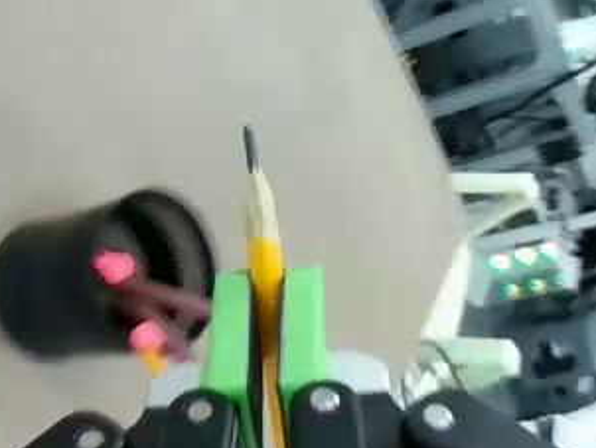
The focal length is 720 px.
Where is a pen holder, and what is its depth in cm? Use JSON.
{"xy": [54, 306], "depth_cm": 34.2}
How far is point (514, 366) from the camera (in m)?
1.003
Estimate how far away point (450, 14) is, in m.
2.302
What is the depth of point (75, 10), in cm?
47.1
